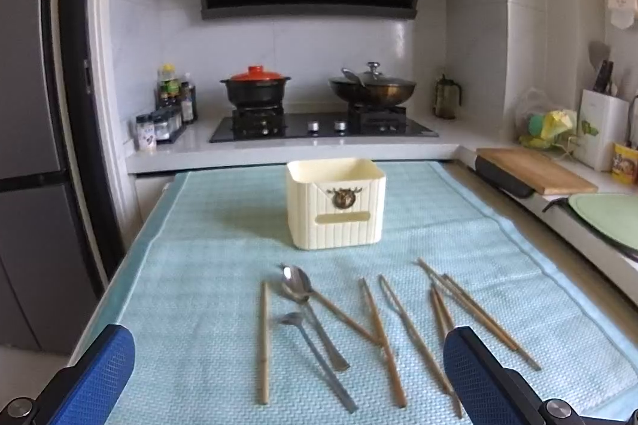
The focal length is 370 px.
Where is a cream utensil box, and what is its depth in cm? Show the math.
Location: (334, 198)
Edge pixels: (286, 206), (383, 200)
Size in the image = sqrt((383 - 286)^2 + (206 - 200)^2) = 97 px
Real size: about 16.6 cm
Distance from the camera = focal length * real size / size in the image = 370 * 16.6 / 97 = 63.3 cm
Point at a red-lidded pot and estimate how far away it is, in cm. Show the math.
Location: (258, 88)
Edge pixels: (226, 86), (284, 86)
Size in the image = 284 - 226 = 58 px
Real size: about 20.1 cm
Distance from the camera = focal length * real size / size in the image = 370 * 20.1 / 58 = 128.2 cm
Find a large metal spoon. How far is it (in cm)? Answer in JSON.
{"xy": [294, 320], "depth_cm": 48.3}
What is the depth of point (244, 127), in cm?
122.9
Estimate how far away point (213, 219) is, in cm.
76.7
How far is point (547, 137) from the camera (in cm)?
94.4
